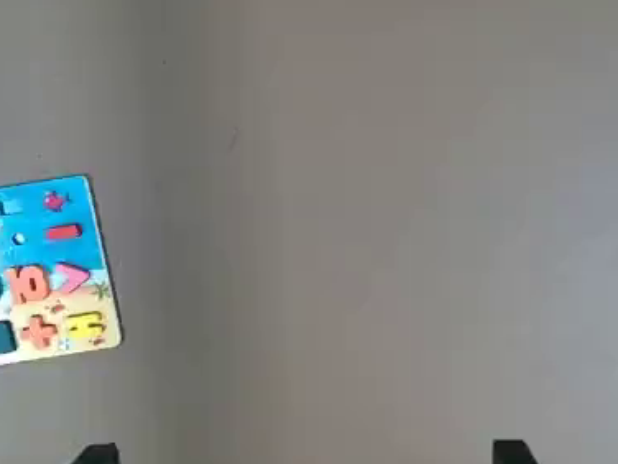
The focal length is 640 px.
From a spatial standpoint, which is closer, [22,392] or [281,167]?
[281,167]

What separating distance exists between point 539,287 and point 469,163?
5.76 inches

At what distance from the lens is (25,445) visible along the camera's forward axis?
0.689 meters

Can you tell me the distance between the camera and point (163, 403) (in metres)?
0.675

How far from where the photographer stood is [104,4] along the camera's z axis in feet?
2.030

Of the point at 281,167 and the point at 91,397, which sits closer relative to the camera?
the point at 281,167

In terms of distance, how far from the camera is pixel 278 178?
2.085 feet

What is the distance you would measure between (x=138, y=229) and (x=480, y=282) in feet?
1.145

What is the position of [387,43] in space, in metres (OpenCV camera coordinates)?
(0.076, -0.182, 0.610)

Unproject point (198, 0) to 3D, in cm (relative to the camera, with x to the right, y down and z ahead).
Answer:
(-10.6, -22.2, 61.4)

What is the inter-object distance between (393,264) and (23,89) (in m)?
0.403

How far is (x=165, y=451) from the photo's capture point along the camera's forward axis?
26.89 inches

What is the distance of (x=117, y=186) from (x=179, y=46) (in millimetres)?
151

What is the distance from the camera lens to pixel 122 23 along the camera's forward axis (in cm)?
62.1

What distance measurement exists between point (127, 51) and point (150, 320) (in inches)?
10.54

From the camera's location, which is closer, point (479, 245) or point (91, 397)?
point (479, 245)

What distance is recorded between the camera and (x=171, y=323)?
26.08 inches

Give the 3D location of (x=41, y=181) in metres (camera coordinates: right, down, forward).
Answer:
(-0.264, -0.050, 0.644)

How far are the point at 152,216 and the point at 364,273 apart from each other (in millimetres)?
220

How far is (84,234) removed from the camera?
2.128 feet

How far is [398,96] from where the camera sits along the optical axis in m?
0.617
